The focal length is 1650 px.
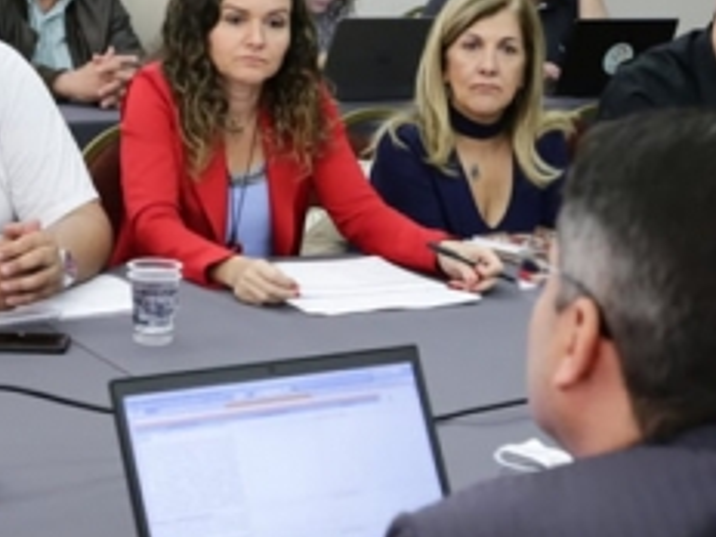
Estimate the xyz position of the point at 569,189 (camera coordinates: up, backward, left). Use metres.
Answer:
(0.06, -1.32, -0.16)

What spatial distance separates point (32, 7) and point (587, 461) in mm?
4686

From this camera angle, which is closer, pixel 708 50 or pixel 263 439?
pixel 263 439

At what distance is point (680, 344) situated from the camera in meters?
1.23

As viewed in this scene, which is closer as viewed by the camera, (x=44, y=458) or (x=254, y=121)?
(x=44, y=458)

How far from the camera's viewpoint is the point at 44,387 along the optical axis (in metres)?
2.28

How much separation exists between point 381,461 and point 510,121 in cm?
178

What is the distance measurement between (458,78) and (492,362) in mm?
914

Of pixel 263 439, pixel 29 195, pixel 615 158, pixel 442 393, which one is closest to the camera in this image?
pixel 615 158

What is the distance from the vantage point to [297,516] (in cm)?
165

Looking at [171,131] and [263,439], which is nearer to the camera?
[263,439]

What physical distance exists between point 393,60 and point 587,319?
3.66m

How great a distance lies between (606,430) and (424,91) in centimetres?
215

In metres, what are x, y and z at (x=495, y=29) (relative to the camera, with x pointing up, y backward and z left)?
(0.47, -3.30, -0.27)

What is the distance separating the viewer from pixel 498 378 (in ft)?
8.24

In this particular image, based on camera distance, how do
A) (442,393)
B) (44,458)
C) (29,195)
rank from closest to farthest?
(44,458) → (442,393) → (29,195)

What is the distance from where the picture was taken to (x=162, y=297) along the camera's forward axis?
99.7 inches

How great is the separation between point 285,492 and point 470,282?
1411mm

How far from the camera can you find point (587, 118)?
4.25m

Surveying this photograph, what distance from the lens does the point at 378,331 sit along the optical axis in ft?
8.93

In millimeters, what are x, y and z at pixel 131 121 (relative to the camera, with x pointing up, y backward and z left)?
(286, -3194, 441)

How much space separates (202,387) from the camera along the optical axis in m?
1.63

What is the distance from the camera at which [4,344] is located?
8.05 feet
